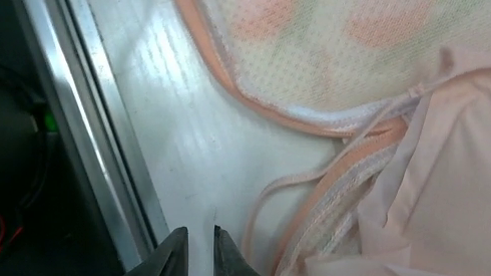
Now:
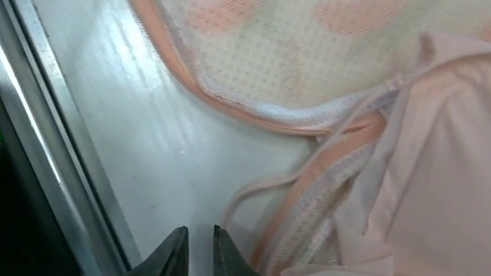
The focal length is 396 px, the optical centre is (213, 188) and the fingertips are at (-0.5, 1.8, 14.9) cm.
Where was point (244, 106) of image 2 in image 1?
[278, 108]
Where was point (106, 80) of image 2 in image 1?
[152, 81]
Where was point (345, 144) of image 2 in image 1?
[368, 145]
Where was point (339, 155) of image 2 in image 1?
[362, 155]
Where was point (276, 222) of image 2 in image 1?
[302, 214]
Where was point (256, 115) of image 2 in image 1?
[287, 116]
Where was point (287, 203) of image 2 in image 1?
[313, 197]
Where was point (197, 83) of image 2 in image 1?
[236, 86]
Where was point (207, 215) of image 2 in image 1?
[237, 207]
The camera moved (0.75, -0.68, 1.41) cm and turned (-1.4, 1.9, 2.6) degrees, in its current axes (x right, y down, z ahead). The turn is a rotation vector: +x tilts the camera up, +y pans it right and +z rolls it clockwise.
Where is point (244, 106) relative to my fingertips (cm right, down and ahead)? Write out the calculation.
Same point in image 1: (278, 108)
Lens distortion: small
Corrected for the turn = (278, 108) rotated by (1.4, -1.9, -2.6) degrees = (261, 96)
Parallax in x = 261 - 244 = 17 px
Pixels from centre = 261 - 213 = 48 px
Depth = (focal length × move right - pixels from centre × move ahead) / parallax = (396 × 0.75 - 48 × 1.41) / 17 = (297 - 67.68) / 17 = 229.32 / 17 = 13.5 cm
Right of the camera = (x - centre x) × depth / focal length = (244 - 213) × 13.5 / 396 = 1.1 cm
Down from the camera = (y - centre y) × depth / focal length = (106 - 188) × 13.5 / 396 = -2.8 cm
From the fingertips = (right, down, depth) - fingertips = (1.1, -2.8, 13.5) - (-0.5, 1.8, 14.9) = (1.6, -4.6, -1.4) cm
Between the fingers? no
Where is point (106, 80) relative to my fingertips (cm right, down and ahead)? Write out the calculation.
Same point in image 1: (152, 81)
Lens distortion: small
Corrected for the turn = (152, 81) rotated by (1.4, -1.9, -2.6) degrees = (133, 73)
Parallax in x = 133 - 106 = 27 px
Pixels from centre = 133 - 213 = -80 px
Depth = (focal length × move right - pixels from centre × move ahead) / parallax = (396 × 0.75 - (-80) × 1.41) / 27 = (297 - (-112.8)) / 27 = 409.8 / 27 = 15.2 cm
Right of the camera = (x - centre x) × depth / focal length = (106 - 213) × 15.2 / 396 = -4.1 cm
Down from the camera = (y - centre y) × depth / focal length = (80 - 188) × 15.2 / 396 = -4.1 cm
From the fingertips = (right, down, depth) - fingertips = (-4.1, -4.1, 15.2) - (-0.5, 1.8, 14.9) = (-3.6, -5.9, 0.3) cm
Between the fingers? no
